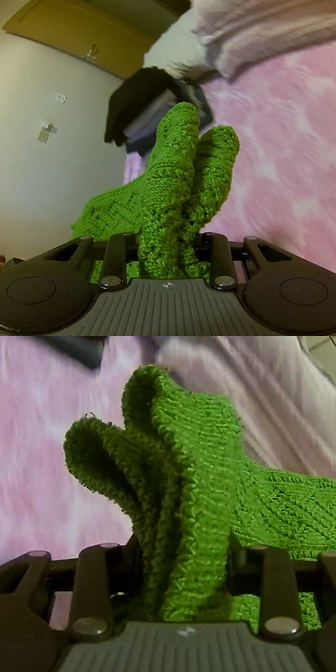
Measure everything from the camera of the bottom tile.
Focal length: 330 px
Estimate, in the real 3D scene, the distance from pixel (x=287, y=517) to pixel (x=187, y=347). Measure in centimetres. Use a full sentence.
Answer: Measured point to point, pixel (x=287, y=517) and pixel (x=187, y=347) are 57.1 cm apart.
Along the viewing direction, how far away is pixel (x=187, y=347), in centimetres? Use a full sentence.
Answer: Looking through the camera, pixel (x=187, y=347) is about 63.3 cm away.
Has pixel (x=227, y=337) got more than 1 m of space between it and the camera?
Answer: no
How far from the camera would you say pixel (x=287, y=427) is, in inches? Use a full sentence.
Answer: Pixel (x=287, y=427) sits 28.9 in from the camera.
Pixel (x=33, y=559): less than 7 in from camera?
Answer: yes
